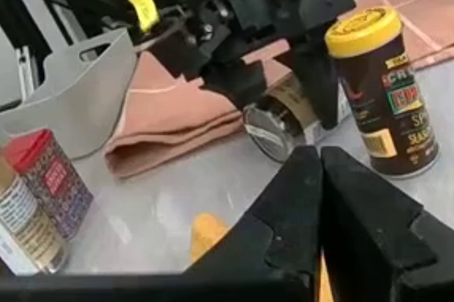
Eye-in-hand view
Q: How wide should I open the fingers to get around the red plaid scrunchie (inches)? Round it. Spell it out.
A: no red plaid scrunchie in view
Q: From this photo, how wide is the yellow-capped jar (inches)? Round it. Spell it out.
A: two inches
